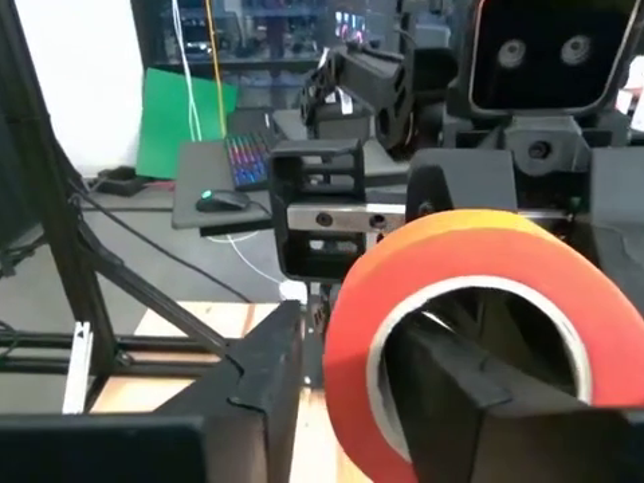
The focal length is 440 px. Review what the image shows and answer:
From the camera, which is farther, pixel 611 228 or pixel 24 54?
pixel 24 54

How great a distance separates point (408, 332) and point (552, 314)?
27 millimetres

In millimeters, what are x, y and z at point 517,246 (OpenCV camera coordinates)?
(36, 1, 82)

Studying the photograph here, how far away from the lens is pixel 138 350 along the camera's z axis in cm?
69.1

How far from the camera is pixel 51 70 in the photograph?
2.872 m

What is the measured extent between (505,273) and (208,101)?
3.394 meters

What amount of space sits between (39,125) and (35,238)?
8.567 ft

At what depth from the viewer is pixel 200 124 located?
323.0 centimetres

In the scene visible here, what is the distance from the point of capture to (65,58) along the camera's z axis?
2.867 meters

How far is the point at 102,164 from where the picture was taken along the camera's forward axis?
10.725 ft

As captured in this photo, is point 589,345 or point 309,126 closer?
point 589,345

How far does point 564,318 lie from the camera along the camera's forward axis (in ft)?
0.272

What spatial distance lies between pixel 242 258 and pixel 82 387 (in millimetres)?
1907

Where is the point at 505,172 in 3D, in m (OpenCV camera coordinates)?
(0.053, -0.020, 0.127)

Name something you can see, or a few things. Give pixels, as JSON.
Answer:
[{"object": "ring wall", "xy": [354, 383]}]

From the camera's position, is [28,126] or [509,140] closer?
[509,140]

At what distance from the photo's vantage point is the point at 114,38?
2918 millimetres

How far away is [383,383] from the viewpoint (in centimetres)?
9.4
